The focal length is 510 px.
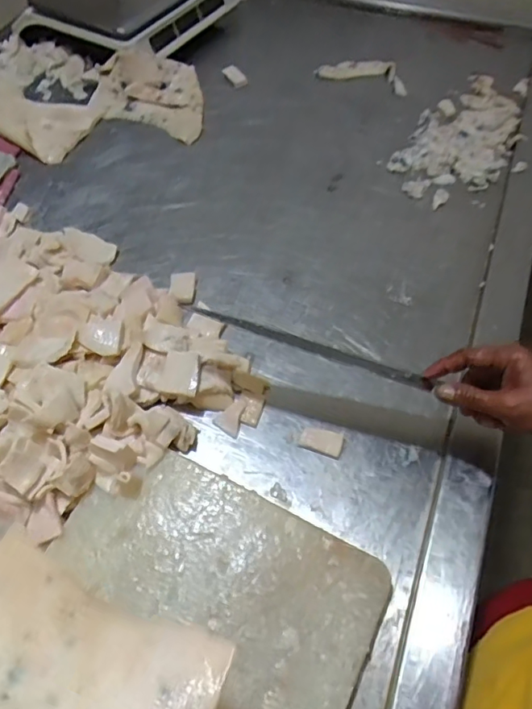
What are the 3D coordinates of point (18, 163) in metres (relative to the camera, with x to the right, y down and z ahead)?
(-0.380, -0.294, 0.782)

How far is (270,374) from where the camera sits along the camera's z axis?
599mm

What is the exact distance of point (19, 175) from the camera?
778 millimetres

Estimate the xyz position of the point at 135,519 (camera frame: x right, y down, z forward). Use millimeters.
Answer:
(-127, 159, 493)

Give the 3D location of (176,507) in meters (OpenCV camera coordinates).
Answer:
(-0.087, 0.150, 0.498)

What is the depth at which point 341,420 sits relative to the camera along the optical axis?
0.59 m

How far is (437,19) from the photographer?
95.9 centimetres

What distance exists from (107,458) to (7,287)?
0.871 ft

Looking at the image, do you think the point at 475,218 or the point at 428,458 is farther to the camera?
the point at 475,218

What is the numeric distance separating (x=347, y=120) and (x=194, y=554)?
695 millimetres

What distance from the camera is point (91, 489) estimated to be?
50.4 centimetres

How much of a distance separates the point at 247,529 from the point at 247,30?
1.03 metres

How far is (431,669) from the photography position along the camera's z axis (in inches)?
16.79

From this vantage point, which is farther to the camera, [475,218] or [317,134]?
[317,134]

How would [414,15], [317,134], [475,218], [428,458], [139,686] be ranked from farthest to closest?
[414,15], [317,134], [475,218], [428,458], [139,686]

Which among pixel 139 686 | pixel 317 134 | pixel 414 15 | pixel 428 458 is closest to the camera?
pixel 139 686

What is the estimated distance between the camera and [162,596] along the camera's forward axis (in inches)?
17.87

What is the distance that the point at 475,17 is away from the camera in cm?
93.6

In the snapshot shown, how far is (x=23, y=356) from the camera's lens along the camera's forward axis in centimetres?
54.7

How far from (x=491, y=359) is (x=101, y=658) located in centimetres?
37.6

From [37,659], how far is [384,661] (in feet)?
0.97

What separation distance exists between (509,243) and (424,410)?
0.29 meters

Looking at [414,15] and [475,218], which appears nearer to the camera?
[475,218]
